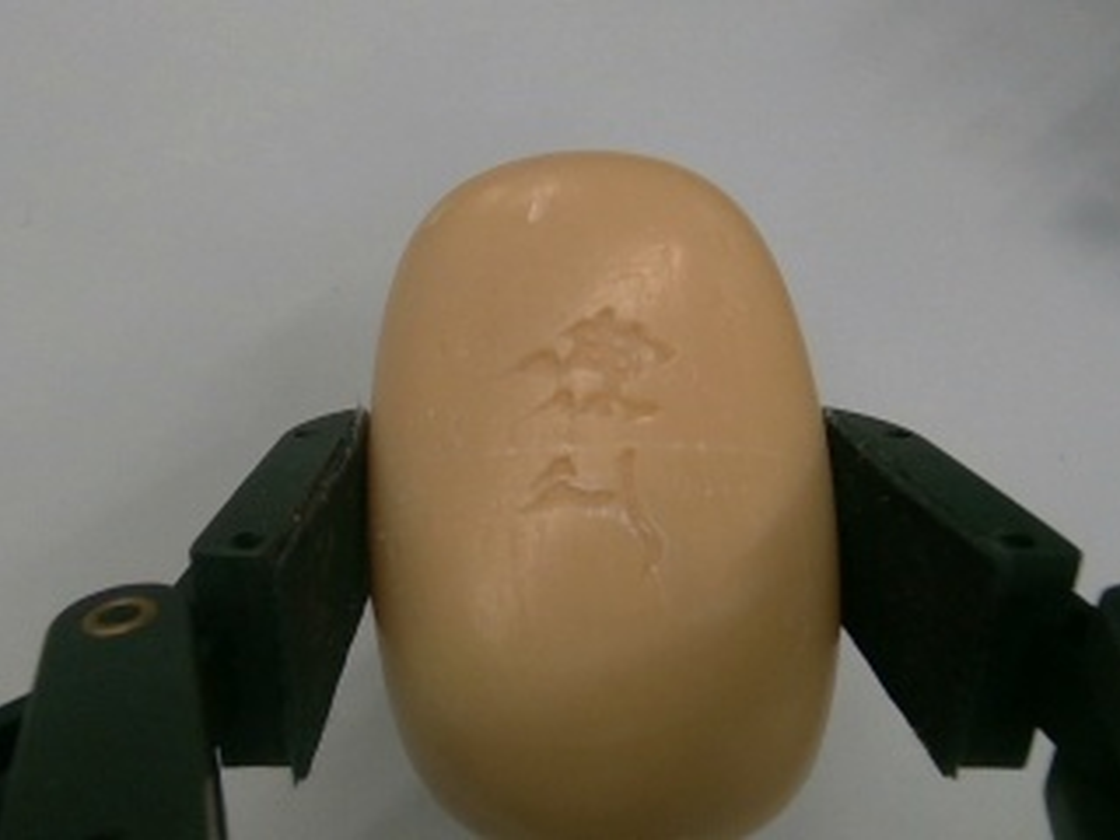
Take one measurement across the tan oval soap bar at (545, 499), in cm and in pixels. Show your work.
True size: about 5.2 cm
Edge pixels: (372, 506), (826, 488)
Size in the image = sqrt((826 - 372)^2 + (506 - 488)^2) = 454 px
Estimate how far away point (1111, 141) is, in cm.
22.0
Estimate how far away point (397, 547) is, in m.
0.09
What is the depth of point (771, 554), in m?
0.08
